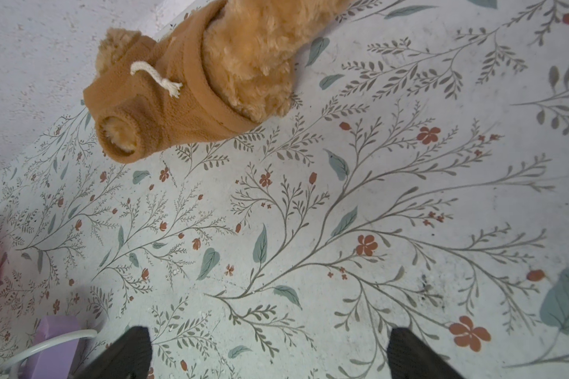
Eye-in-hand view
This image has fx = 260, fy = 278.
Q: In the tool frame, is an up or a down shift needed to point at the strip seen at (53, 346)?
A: Shift down.
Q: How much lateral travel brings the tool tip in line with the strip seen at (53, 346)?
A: 22.6cm to the left, approximately.
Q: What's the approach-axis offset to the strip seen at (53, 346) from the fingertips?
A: Around 11.2cm to go.
